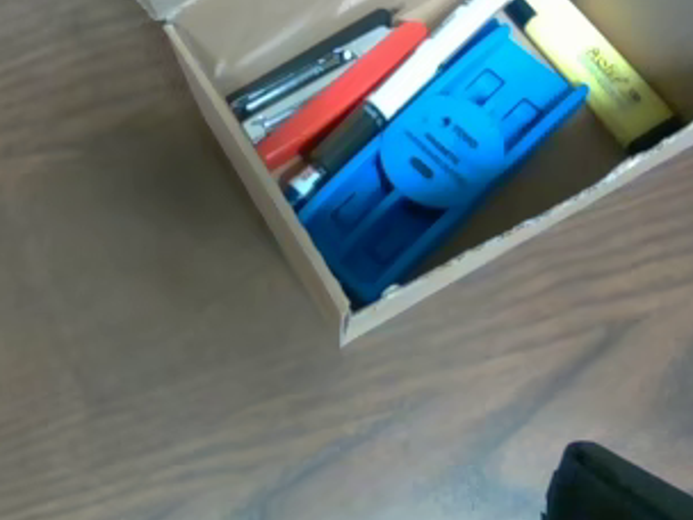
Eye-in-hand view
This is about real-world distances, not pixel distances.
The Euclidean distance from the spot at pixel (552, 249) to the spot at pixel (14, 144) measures 28 cm.
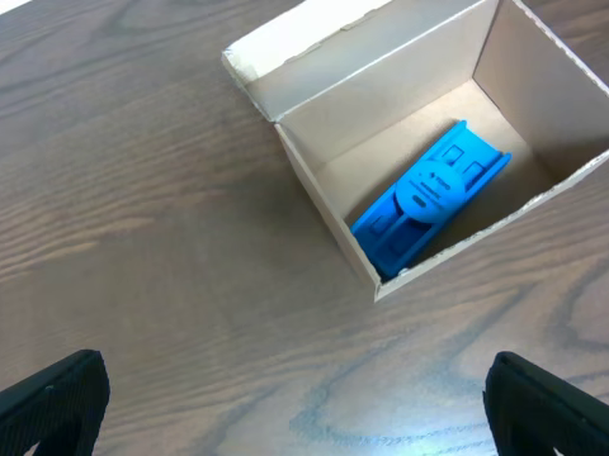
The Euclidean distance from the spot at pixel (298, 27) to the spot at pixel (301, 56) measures 3 cm.
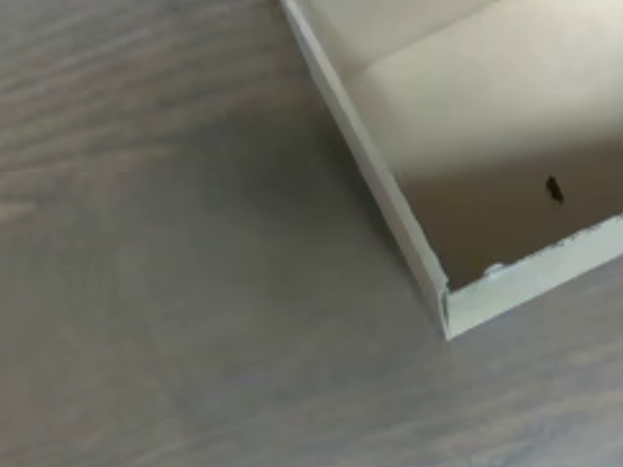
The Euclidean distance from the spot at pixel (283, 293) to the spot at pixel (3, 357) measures 13 cm.
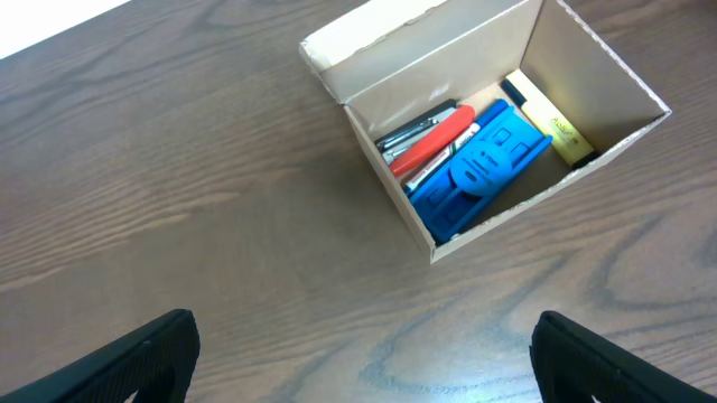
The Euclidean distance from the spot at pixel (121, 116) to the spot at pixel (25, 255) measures 20 cm.
